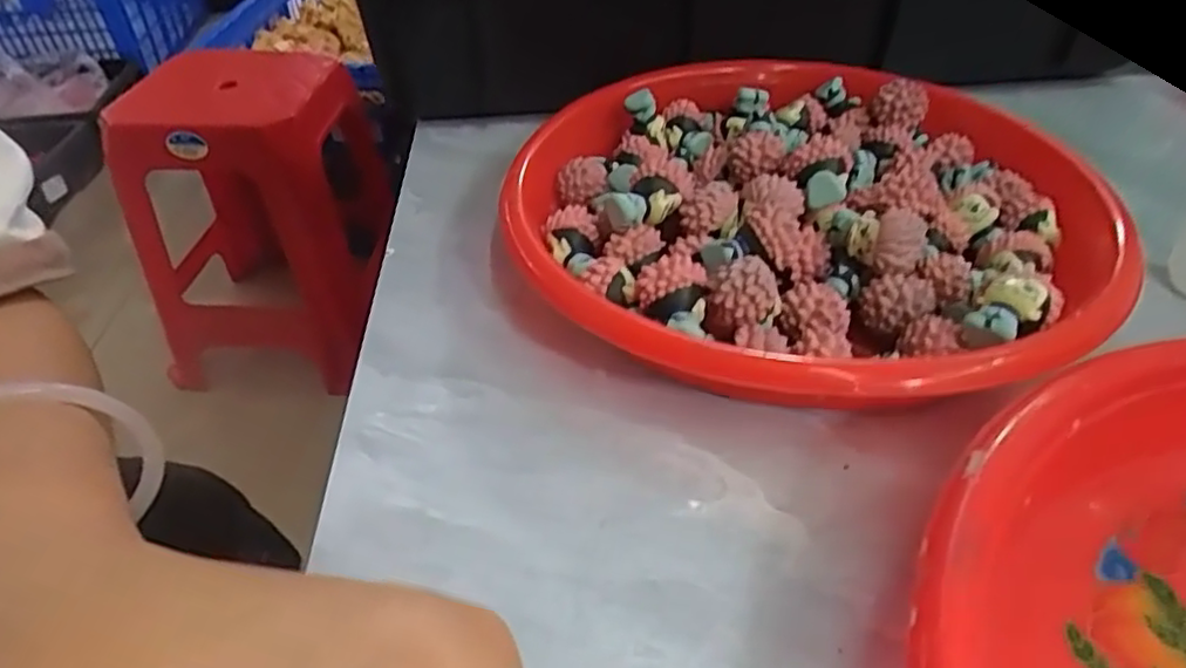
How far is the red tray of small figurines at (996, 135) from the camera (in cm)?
25.4
